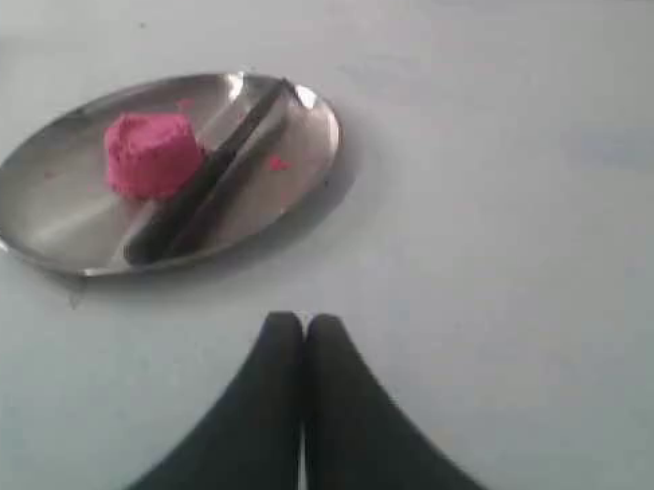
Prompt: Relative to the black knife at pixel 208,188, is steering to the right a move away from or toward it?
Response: away from

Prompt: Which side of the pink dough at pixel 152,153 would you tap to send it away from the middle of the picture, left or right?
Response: right

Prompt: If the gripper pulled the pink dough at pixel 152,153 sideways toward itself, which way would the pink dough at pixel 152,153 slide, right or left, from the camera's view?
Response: right

